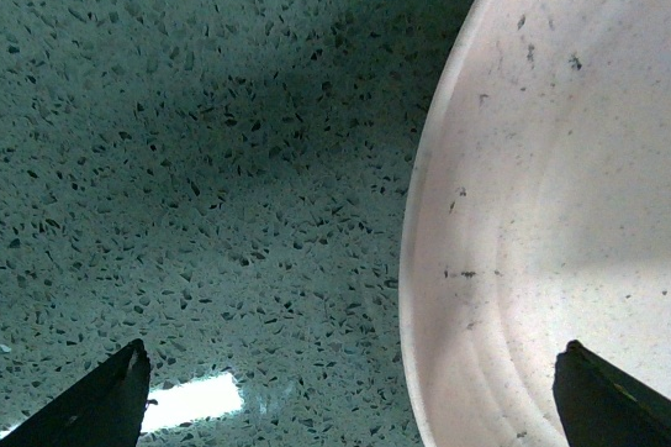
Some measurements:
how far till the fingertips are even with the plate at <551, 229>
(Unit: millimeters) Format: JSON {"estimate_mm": 32}
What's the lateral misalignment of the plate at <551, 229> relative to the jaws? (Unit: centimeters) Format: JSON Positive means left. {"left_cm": -5.3}
